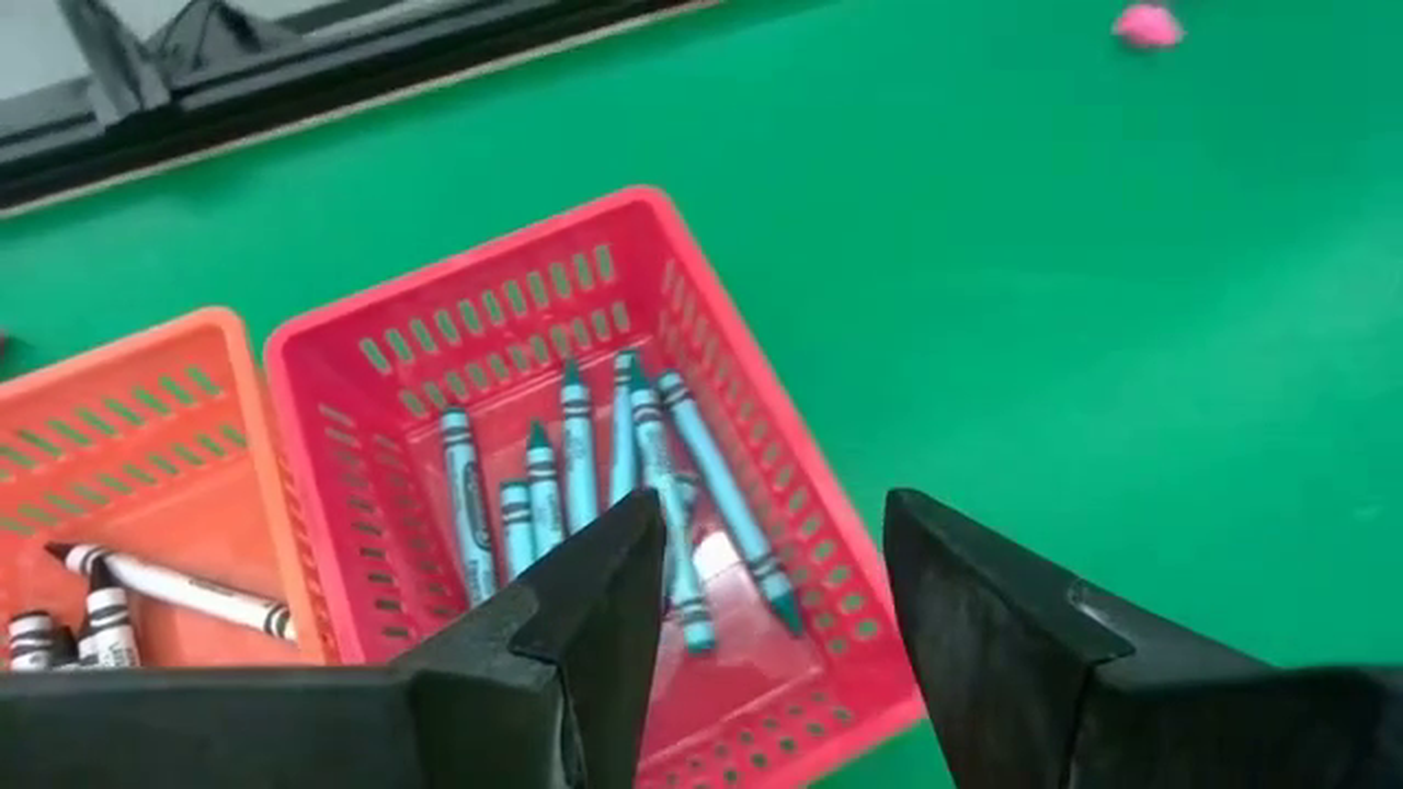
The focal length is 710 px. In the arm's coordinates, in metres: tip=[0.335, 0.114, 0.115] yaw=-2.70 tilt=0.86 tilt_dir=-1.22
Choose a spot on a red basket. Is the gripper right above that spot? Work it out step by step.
Red basket: at (766, 459)
Spot straight below the gripper: (710, 643)
Gap right in the picture ≈ 0.012 m
Gap up in the picture ≈ 0.042 m
Picture right, in the arm's axes = (cos(yaw), sin(yaw)) = (cos(-2.70), sin(-2.70)) = (-0.904, -0.427)
Picture up, in the arm's axes = (-sin(yaw), cos(yaw)) = (0.427, -0.904)
Move = gap right × picture right + gap up × picture up = 0.012 × (-0.904, -0.427) + 0.042 × (0.427, -0.904) = (0.007, -0.043) m
Target = tip + move = (0.335, 0.114) + (0.007, -0.043) = (0.342, 0.071) m
Distance to move = √(0.007² + (-0.043)²) = 0.044 m
Lined up (within 0.02 m)? 0.044 ≥ 0.02, so no
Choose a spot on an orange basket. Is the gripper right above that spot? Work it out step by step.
Orange basket: at (152, 439)
Spot straight below the gripper: (710, 643)
Gap right in the picture ≈ -0.161 m
Gap up in the picture ≈ 0.051 m
Picture right, in the arm's axes = (cos(yaw), sin(yaw)) = (cos(-2.70), sin(-2.70)) = (-0.904, -0.427)
Picture up, in the arm's axes = (-sin(yaw), cos(yaw)) = (0.427, -0.904)
Move = gap right × picture right + gap up × picture up = -0.161 × (-0.904, -0.427) + 0.051 × (0.427, -0.904) = (0.167, 0.023) m
Target = tip + move = (0.335, 0.114) + (0.167, 0.023) = (0.502, 0.137) m
Distance to move = √(0.167² + 0.023²) = 0.169 m
Lined up (within 0.02 m)? 0.169 ≥ 0.02, so no
